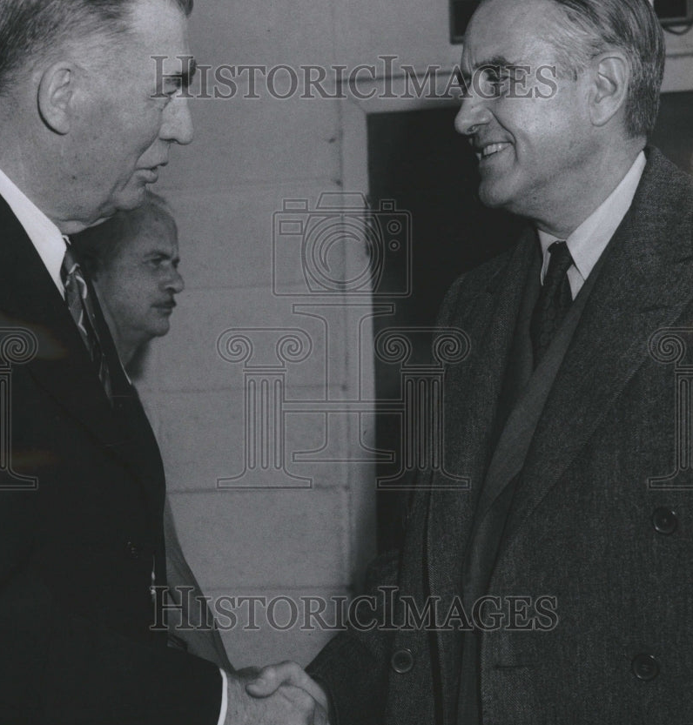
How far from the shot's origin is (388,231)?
1429 millimetres

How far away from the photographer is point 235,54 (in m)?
1.44

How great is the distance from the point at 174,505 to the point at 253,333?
0.25 meters

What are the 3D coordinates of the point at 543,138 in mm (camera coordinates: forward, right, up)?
(1402, 253, 288)

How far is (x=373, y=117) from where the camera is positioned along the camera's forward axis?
1.45 m

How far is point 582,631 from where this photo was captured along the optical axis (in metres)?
1.36

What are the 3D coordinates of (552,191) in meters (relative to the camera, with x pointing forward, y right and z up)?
(1.41, 0.27, 0.22)

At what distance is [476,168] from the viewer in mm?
1436

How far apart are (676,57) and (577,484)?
58cm

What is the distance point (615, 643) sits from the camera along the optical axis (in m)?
1.34

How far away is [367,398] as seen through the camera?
142 cm

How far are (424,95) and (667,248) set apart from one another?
37 centimetres

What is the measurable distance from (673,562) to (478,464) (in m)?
0.27

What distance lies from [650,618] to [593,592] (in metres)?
0.07

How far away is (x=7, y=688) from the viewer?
130 cm

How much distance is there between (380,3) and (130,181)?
1.34 feet

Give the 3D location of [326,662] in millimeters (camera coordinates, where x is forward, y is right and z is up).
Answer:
(1432, -27, -394)

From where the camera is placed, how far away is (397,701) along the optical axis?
1.43 meters
